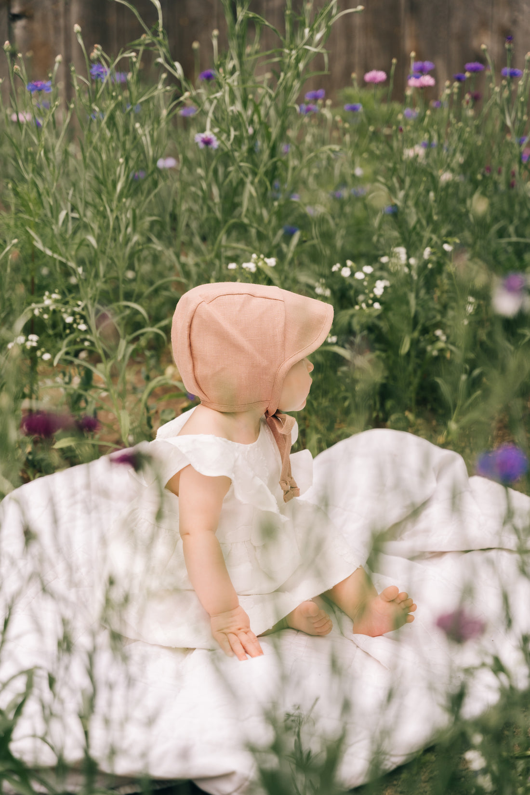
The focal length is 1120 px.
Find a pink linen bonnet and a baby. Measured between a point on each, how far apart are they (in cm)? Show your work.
Pink linen bonnet: pixel (247, 350), depth ~ 137.5 cm
Baby: pixel (249, 387), depth ~ 139.4 cm
Difference across the image ~ 4.6 cm
Depth difference = 139.4 - 137.5 = 1.9 cm
Total distance = sqrt(difference across the image**2 + depth difference**2) = sqrt(4.6**2 + 1.9**2) = 5.0 cm
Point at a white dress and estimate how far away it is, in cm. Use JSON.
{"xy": [245, 537], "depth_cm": 144.1}
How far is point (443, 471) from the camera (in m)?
1.814
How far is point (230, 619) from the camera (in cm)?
135.1
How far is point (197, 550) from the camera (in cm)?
134.5
